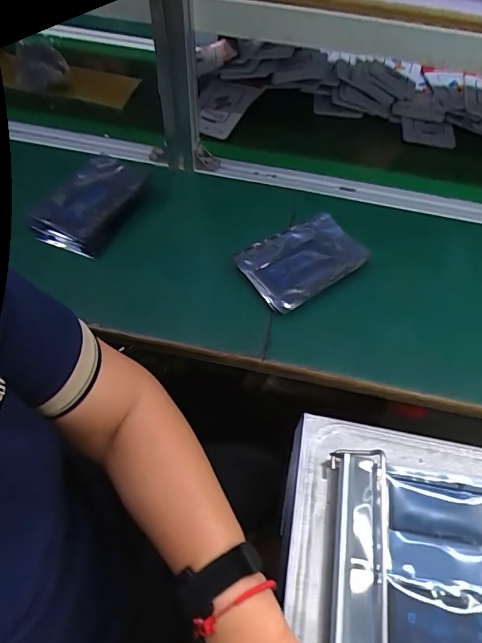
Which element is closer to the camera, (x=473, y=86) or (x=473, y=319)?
(x=473, y=319)

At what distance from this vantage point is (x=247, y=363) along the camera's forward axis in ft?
1.571

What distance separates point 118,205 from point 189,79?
0.180m

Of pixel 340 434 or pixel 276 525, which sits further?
pixel 276 525

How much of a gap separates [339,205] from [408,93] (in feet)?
0.955

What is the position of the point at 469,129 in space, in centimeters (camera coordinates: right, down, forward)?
(39.0, -32.9, 72.1)

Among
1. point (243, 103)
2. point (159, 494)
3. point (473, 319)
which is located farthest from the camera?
point (243, 103)

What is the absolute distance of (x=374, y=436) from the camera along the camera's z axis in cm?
45.3

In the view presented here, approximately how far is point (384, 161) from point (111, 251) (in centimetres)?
49.4

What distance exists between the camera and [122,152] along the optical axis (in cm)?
63.2

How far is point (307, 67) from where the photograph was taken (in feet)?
2.345

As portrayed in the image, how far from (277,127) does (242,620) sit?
27.84 inches

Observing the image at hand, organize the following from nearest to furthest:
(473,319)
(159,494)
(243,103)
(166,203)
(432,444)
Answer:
(159,494) < (432,444) < (473,319) < (166,203) < (243,103)

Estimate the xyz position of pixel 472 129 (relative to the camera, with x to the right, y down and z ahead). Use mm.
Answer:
(395, -327, 719)

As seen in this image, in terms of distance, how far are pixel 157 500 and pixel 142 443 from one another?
0.146 feet

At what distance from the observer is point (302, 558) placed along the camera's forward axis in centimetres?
38.9

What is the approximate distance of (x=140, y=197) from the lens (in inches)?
22.58

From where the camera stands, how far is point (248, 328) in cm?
49.2

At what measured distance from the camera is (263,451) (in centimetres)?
59.9

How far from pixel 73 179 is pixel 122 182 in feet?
0.230

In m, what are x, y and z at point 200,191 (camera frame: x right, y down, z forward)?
(-0.060, -0.191, 0.624)

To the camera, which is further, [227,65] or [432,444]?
[227,65]

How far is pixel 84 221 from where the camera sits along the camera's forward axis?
0.549m
